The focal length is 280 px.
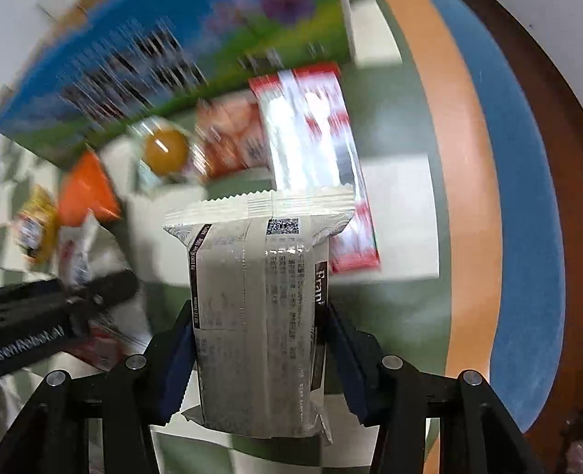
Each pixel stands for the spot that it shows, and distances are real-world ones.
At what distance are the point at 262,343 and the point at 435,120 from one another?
0.549 ft

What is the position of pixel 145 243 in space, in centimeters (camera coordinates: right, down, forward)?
(-11.1, 0.5, 19.9)

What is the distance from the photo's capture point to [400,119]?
6.47 inches

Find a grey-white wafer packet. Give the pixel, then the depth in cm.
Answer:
(261, 312), 9.4 cm

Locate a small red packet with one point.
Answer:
(99, 346)

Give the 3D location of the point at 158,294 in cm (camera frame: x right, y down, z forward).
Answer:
(-9.9, 4.4, 19.5)

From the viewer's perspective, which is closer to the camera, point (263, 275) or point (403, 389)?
point (403, 389)

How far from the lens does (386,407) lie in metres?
0.064

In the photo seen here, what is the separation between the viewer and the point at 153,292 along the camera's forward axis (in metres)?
0.196

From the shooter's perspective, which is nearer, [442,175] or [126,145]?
[442,175]

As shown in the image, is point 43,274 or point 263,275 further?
point 43,274

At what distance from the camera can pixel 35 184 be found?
0.257 metres

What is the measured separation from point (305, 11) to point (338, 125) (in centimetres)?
8.1

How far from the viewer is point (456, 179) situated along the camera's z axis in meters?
0.158

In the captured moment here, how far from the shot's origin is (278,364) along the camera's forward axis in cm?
9.4

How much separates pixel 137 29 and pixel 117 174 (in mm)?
132

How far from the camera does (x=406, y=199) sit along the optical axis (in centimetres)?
16.4

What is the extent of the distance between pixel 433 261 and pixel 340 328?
0.099 m

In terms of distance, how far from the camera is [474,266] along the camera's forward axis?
0.157 m
